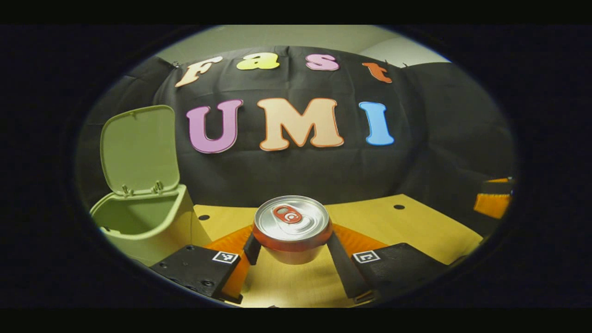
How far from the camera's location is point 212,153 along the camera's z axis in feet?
1.966

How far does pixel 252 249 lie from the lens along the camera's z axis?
102 mm

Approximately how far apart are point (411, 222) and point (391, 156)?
0.391 meters

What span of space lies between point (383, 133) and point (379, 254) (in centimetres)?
69.4

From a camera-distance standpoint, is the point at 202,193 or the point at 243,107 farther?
the point at 202,193

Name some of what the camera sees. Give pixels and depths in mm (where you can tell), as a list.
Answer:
- bench (416, 227)
- bin (144, 222)
- can (292, 228): 107 mm

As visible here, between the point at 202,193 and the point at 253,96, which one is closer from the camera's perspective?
the point at 253,96

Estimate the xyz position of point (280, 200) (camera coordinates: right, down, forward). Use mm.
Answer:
(-15, 35, 136)

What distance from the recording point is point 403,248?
0.064m

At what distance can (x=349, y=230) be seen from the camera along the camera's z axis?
0.402 feet

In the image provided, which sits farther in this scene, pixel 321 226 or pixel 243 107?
pixel 243 107

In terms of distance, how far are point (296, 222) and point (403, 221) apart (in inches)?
25.08

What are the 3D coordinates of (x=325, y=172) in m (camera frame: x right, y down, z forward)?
(0.133, 0.022, 0.649)

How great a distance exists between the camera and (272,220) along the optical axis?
0.115 meters

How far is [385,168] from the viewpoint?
65.5 cm

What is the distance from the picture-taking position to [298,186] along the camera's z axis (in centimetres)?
67.1

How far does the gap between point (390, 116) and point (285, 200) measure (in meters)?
0.746

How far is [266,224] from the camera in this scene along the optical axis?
0.111 meters
